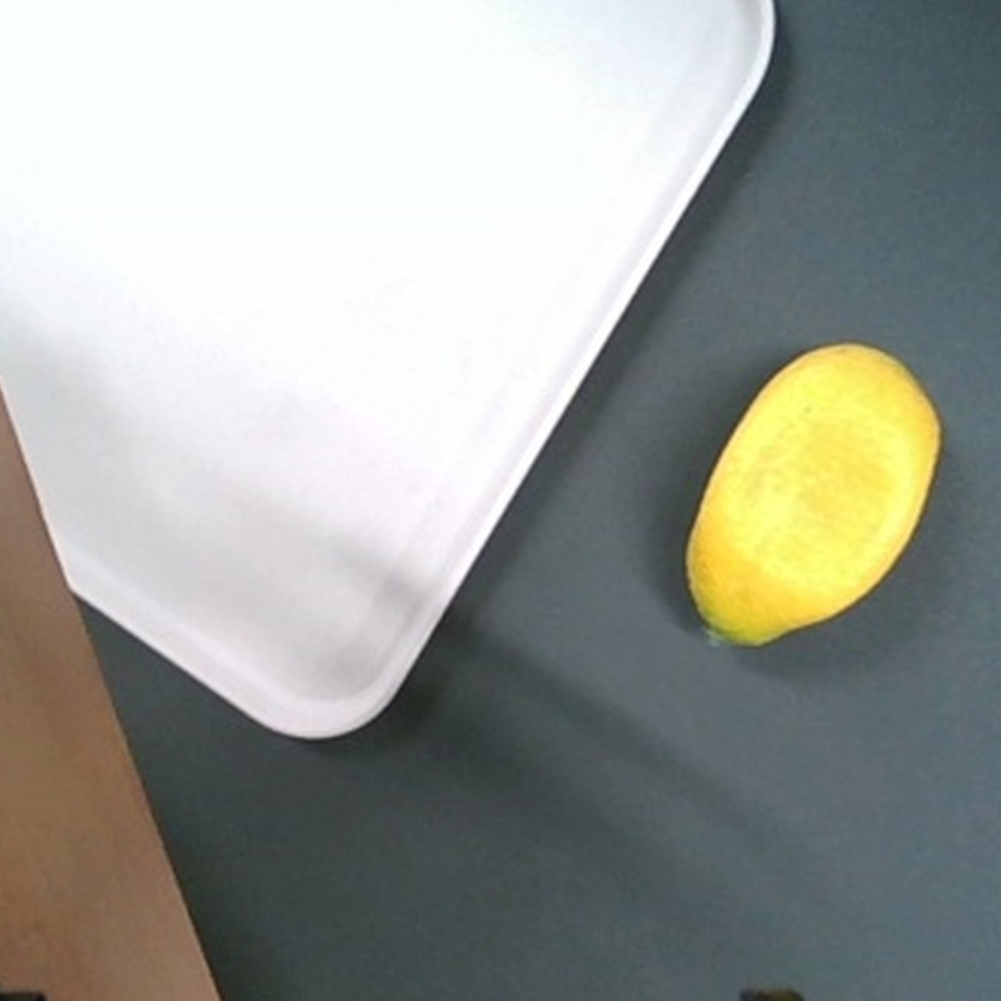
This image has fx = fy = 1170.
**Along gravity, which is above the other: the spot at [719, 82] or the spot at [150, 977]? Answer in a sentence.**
Of the spot at [719, 82] and the spot at [150, 977], the spot at [150, 977] is higher.

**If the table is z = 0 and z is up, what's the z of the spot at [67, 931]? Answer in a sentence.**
Measured up from the table, the spot at [67, 931] is at 7.9 inches.

